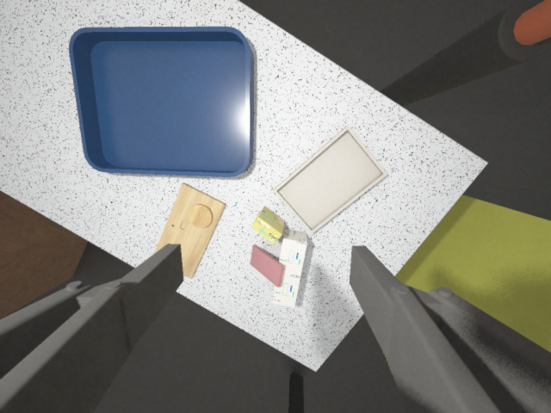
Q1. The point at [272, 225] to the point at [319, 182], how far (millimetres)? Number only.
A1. 127

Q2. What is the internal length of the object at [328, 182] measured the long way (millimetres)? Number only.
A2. 164

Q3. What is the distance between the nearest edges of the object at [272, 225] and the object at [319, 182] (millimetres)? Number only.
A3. 25

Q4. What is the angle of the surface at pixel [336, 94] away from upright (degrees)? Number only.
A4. 90

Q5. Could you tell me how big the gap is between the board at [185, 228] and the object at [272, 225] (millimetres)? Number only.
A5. 66

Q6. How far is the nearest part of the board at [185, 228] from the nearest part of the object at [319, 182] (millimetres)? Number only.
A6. 99

